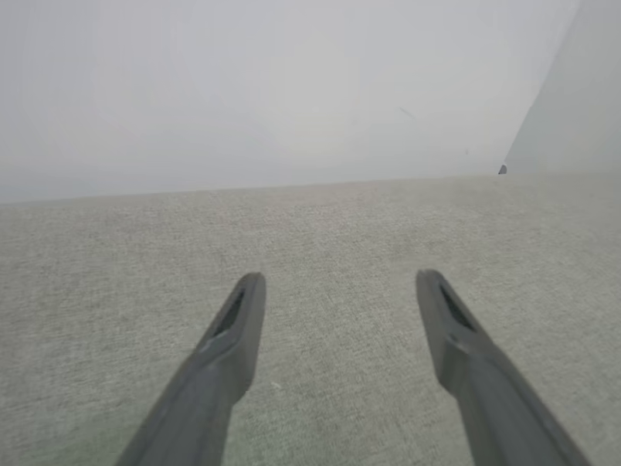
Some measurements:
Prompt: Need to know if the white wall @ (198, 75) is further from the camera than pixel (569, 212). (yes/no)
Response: yes

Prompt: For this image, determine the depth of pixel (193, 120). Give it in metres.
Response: about 0.418 metres

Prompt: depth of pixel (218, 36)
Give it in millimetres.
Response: about 379 millimetres

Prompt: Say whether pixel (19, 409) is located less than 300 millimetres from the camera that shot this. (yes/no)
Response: yes

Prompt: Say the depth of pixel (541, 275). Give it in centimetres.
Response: about 23.3 centimetres

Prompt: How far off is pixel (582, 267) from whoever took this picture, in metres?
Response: about 0.243 metres

